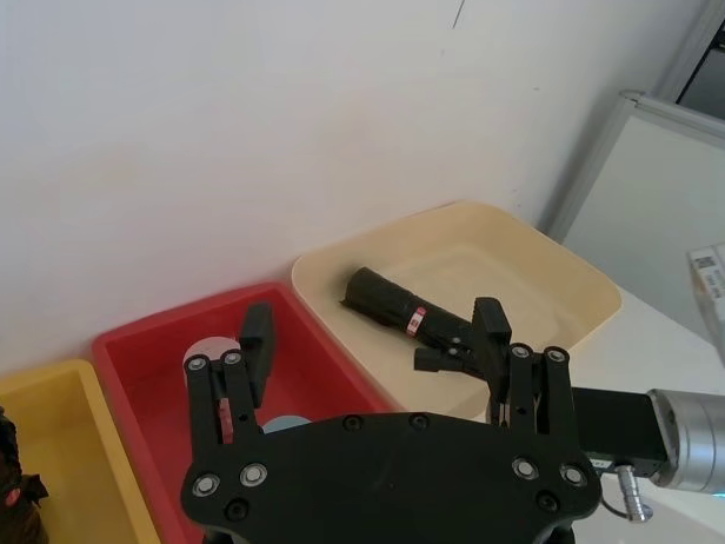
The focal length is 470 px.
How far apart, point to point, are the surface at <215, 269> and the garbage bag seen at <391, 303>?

about 20.3 cm

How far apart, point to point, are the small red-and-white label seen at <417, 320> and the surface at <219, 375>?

about 39.9 cm

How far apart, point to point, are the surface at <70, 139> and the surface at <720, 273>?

about 35.3 cm

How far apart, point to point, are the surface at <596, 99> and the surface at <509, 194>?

about 21.3 cm

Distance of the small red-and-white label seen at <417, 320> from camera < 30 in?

yep

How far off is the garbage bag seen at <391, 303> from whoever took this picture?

about 53.8 cm

